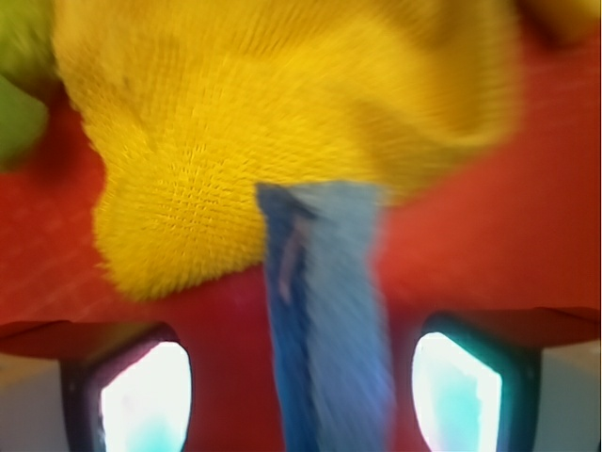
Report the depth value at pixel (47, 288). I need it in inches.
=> 3.5 inches from the camera.
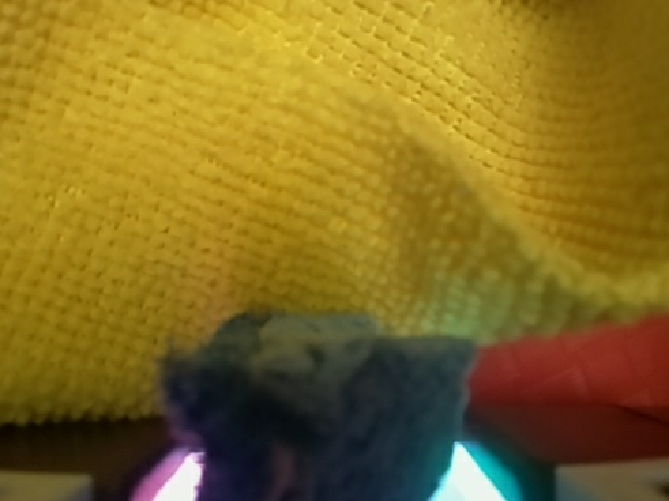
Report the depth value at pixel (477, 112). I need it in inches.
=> 2.6 inches from the camera.
